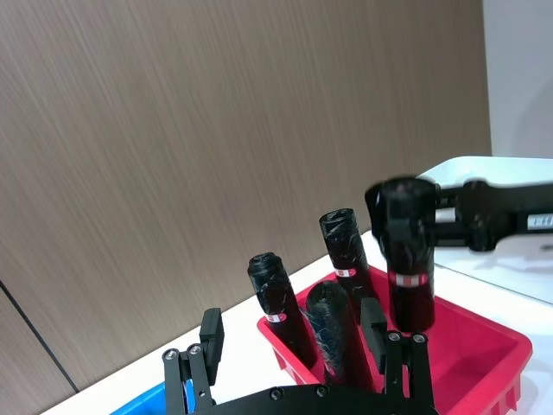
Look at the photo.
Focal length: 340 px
**Question:** Farther one, the black bottle at (333, 332) or the spot at (325, 56)?
**Answer:** the spot at (325, 56)

**Question:** Can you tell if the spot at (345, 120) is more than 330 millimeters away from the camera? Yes or no?
**Answer:** yes

**Question:** Tell me how far into the scene the spot at (314, 169) sits, measured from the camera.
**Answer:** roughly 632 millimeters

